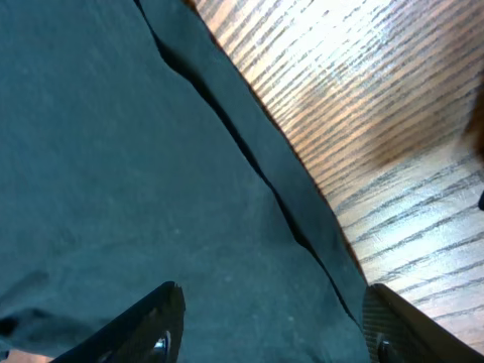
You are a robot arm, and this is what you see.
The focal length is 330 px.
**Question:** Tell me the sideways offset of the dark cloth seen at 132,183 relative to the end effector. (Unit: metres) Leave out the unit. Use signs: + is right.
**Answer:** -0.073

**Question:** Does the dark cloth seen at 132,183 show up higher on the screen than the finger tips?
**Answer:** yes

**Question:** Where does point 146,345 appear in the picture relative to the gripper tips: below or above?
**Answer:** below

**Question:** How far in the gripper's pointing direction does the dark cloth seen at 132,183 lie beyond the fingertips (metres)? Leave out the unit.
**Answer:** 0.082

